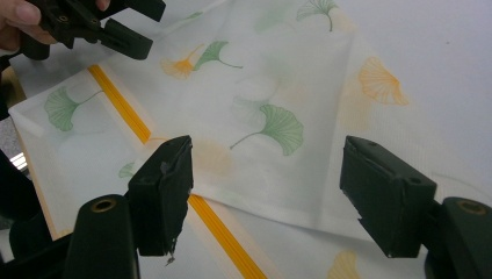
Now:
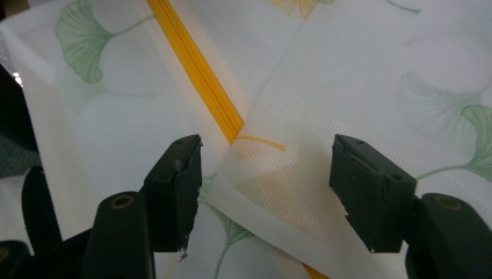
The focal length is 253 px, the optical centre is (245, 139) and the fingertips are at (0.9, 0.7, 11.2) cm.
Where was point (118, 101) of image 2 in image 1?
[82, 137]
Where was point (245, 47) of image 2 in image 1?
[154, 98]
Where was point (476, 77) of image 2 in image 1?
[267, 92]
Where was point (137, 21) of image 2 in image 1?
[93, 94]
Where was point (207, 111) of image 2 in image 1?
[132, 132]
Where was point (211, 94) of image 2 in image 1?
[134, 123]
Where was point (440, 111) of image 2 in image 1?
[250, 110]
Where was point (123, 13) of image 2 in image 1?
[85, 91]
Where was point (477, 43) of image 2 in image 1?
[269, 77]
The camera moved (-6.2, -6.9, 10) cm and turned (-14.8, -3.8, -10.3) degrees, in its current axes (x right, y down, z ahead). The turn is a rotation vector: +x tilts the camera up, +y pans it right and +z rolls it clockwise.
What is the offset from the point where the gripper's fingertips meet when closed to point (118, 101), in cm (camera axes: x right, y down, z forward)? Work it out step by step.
Match in image 1: (82, 137)
Lens distortion: small
Without the rotation = (82, 137) rotated by (14.8, 3.8, 10.3) degrees = (106, 43)
Disparity in y = 43 - 101 = -58 px
Pixels from centre = 43 - 139 = -96 px
Depth = (focal length × move down - pixels from centre × move ahead) / disparity = (253 × (-6.9) - (-96) × 10) / (-58) = (-1745.7 - (-960)) / (-58) = -785.7 / (-58) = 13.5 cm
Right of the camera = (x - centre x) × depth / focal length = (118 - 245) × 13.5 / 253 = -6.8 cm
Down from the camera = (y - centre y) × depth / focal length = (101 - 139) × 13.5 / 253 = -2.0 cm
From the fingertips = (right, down, depth) - fingertips = (-6.8, -2.0, 13.5) - (0.9, 0.7, 11.2) = (-7.7, -2.7, 2.3) cm
If I closed now, would that point be between the fingertips? no
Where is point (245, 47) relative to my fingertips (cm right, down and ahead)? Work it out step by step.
Match in image 1: (154, 98)
Lens distortion: small
Without the rotation = (154, 98) rotated by (14.8, 3.8, 10.3) degrees = (181, 13)
Disparity in x = 181 - 245 = -64 px
Pixels from centre = 181 - 245 = -64 px
Depth = (focal length × move right - pixels from centre × move ahead) / disparity = (253 × (-6.2) - (-64) × 10) / (-64) = (-1568.6 - (-640)) / (-64) = -928.6 / (-64) = 14.5 cm
Right of the camera = (x - centre x) × depth / focal length = (245 - 245) × 14.5 / 253 = 0.0 cm
Down from the camera = (y - centre y) × depth / focal length = (47 - 139) × 14.5 / 253 = -5.3 cm
From the fingertips = (right, down, depth) - fingertips = (0.0, -5.3, 14.5) - (0.9, 0.7, 11.2) = (-0.9, -6.0, 3.3) cm
If I closed now, would that point be between the fingertips? no
